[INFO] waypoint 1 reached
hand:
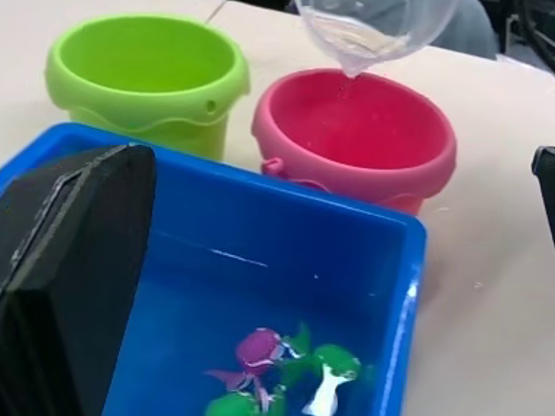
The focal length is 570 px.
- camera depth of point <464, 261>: 37.5 centimetres
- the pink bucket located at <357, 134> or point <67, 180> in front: Point <67, 180>
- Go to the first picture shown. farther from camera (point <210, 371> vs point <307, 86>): Point <307, 86>
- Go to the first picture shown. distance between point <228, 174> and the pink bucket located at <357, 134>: 11.9 centimetres
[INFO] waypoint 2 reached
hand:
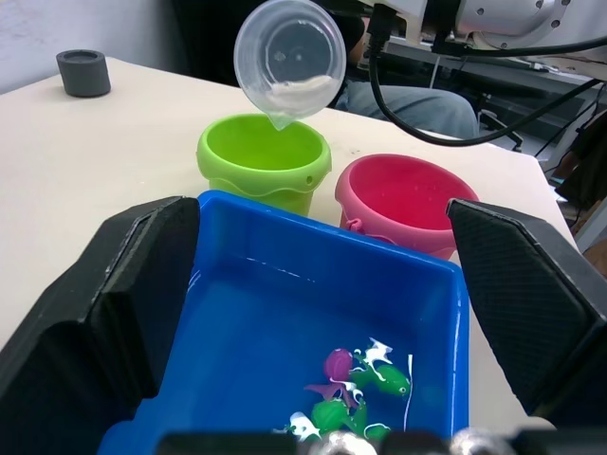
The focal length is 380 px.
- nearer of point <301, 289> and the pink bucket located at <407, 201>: Point <301, 289>
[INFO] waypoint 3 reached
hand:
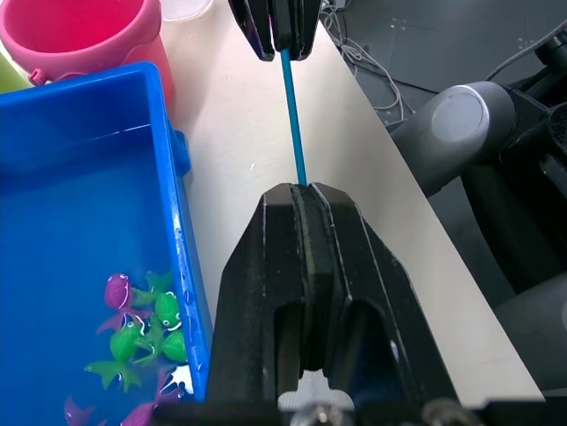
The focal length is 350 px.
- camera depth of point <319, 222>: 6.8 centimetres
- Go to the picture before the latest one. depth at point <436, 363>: 21.8 centimetres
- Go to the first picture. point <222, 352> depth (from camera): 28.1 centimetres
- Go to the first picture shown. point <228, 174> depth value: 28.9 centimetres
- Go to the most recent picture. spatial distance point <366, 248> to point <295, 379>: 2.8 centimetres
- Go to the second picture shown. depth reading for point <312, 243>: 27.5 centimetres
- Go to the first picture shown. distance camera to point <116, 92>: 30.8 centimetres
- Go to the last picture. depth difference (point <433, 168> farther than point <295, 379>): 35.0 centimetres
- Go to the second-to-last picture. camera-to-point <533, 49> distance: 26.4 centimetres
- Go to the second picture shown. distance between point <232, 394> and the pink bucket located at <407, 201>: 22.6 centimetres
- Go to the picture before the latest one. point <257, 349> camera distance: 26.2 centimetres
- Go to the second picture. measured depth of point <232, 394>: 23.4 centimetres
